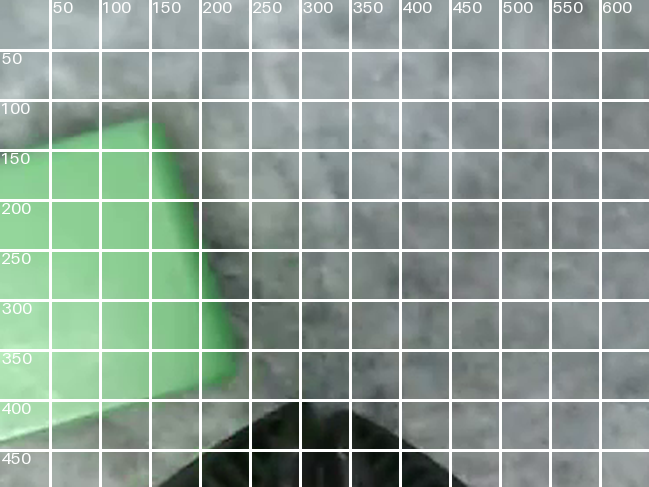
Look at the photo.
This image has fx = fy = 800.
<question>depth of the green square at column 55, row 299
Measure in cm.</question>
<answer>10.6 centimetres.</answer>
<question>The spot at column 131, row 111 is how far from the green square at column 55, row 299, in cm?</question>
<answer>2.7 centimetres.</answer>
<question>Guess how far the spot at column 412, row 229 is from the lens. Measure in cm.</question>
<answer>11.4 centimetres.</answer>
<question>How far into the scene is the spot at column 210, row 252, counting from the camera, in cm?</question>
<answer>11.4 centimetres.</answer>
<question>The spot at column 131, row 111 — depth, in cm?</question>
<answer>10.9 centimetres.</answer>
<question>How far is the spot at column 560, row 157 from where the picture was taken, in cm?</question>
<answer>11.2 centimetres.</answer>
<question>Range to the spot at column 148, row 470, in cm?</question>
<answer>12.1 centimetres.</answer>
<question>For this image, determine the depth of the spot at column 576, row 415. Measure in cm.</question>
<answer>12.1 centimetres.</answer>
